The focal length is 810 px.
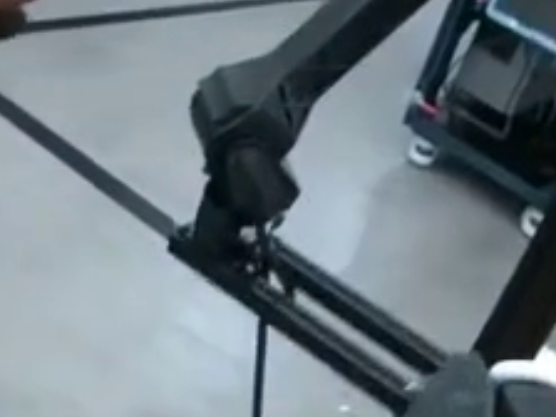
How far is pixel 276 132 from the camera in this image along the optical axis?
1.949ft

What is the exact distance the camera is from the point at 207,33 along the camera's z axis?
2.92 meters

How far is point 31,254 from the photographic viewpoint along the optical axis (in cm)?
176.4

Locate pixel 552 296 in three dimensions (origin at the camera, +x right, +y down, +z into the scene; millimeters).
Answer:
(171, 55, 479)

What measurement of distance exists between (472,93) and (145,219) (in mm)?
1104

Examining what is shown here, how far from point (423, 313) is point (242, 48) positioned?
136.8cm

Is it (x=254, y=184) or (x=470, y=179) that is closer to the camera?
(x=254, y=184)

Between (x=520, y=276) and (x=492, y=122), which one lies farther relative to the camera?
(x=492, y=122)

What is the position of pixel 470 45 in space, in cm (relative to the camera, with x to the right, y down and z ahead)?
(58.9, -49.5, 241.6)

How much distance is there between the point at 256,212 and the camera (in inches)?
24.67

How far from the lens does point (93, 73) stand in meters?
2.47

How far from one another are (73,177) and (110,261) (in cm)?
31.5

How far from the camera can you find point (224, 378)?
1.60m

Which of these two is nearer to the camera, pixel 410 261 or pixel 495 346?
pixel 495 346

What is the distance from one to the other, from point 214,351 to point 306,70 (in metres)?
1.15

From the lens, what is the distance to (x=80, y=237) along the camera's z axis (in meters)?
1.85

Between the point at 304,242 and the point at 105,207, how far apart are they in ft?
1.56

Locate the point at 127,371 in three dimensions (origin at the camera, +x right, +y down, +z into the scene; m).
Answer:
(-0.274, 0.307, 1.561)

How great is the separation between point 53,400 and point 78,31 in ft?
4.99

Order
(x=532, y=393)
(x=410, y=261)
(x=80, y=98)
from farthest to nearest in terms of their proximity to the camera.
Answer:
(x=80, y=98) > (x=410, y=261) > (x=532, y=393)

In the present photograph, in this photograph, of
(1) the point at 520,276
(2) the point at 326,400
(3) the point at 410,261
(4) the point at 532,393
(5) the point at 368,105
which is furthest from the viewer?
(5) the point at 368,105

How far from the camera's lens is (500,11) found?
2186 mm

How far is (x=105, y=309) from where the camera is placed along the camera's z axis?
5.528ft
